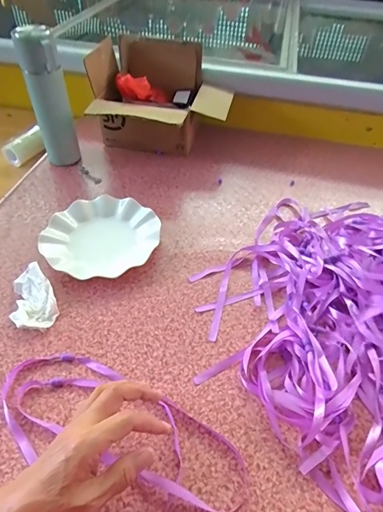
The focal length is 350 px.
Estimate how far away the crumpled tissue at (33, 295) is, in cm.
49.4
